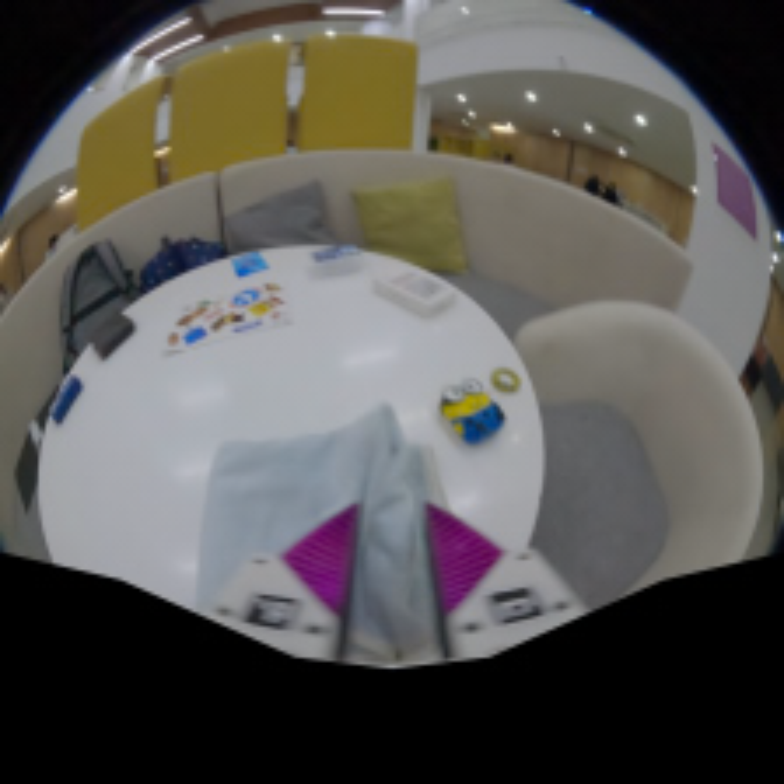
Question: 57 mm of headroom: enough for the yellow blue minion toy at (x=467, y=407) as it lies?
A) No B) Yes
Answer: B)

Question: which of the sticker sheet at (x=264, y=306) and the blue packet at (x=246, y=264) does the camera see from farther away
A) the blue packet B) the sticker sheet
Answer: A)

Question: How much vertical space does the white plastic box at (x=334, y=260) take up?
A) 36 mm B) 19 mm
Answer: A)

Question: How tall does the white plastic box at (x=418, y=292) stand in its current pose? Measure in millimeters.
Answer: 24 mm.

